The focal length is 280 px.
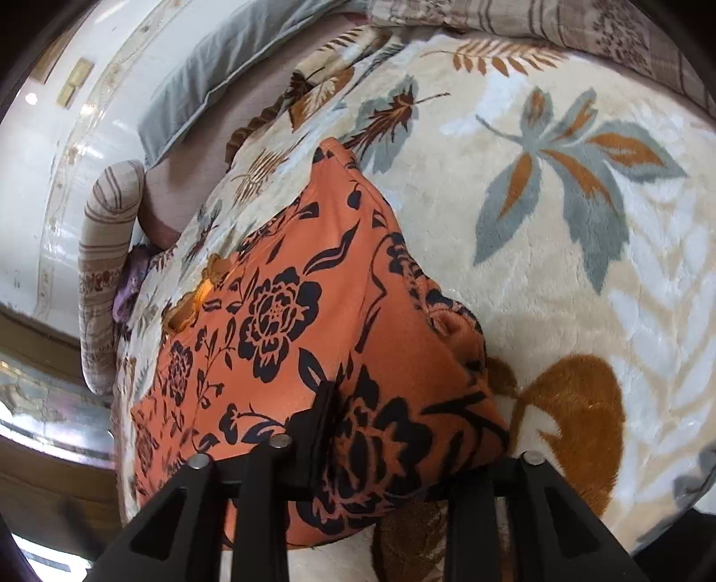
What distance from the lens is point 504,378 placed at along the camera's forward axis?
0.100m

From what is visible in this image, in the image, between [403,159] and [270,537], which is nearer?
[270,537]

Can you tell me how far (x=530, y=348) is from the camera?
0.097 m

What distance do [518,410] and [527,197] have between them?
105 millimetres

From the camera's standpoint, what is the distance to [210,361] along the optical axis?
0.209 metres

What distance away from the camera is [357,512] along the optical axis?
7.3 cm

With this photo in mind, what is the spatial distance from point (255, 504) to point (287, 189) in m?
0.298

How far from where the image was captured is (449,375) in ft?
0.228

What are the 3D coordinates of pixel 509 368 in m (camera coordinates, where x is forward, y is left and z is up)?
(0.100, -0.060, -0.022)

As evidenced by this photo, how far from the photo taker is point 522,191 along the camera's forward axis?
0.118 meters

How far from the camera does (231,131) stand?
0.421 metres

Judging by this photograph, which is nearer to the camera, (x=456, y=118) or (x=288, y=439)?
(x=288, y=439)

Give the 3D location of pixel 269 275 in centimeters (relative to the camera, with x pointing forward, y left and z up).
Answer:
(19.0, 6.8, 2.8)

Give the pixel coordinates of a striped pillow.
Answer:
(103, 269)

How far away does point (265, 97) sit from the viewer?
1.273 feet

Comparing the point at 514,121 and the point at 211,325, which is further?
the point at 211,325

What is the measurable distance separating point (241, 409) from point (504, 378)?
0.150 meters

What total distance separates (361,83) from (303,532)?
0.439m
